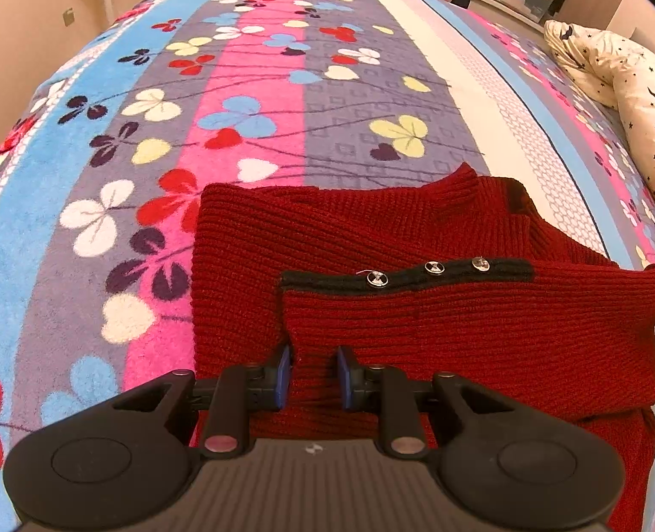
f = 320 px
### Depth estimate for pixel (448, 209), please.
About 22.9 cm

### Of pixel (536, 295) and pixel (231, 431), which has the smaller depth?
Pixel (231, 431)

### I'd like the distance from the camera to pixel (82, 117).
About 24.1 cm

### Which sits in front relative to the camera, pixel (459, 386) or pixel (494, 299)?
Pixel (459, 386)

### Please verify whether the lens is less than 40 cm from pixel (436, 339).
Yes

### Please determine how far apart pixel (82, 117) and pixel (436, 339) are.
About 39.2 cm

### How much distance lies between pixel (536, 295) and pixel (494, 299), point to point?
About 4.1 cm

